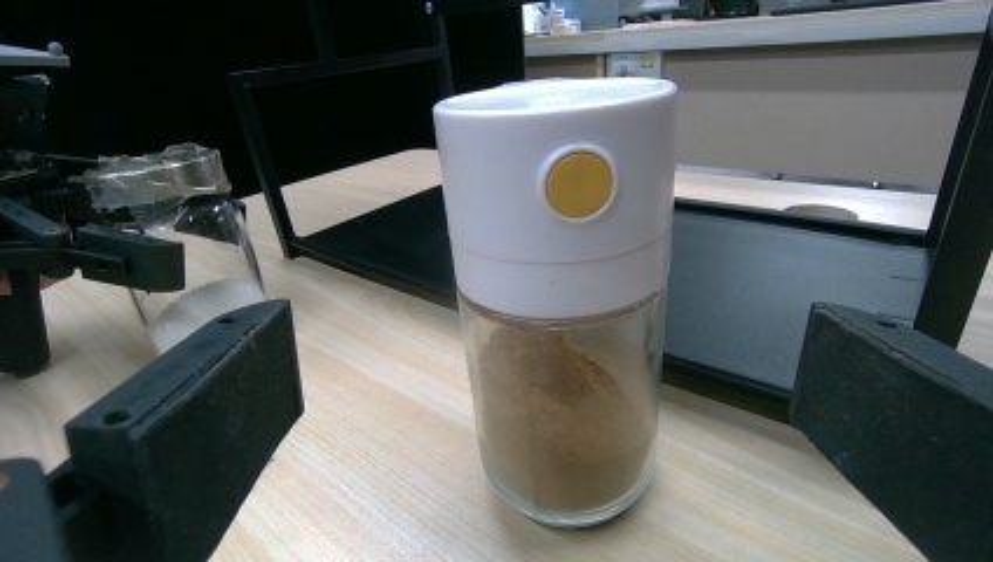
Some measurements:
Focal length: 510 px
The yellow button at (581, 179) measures 1.5 centimeters across.
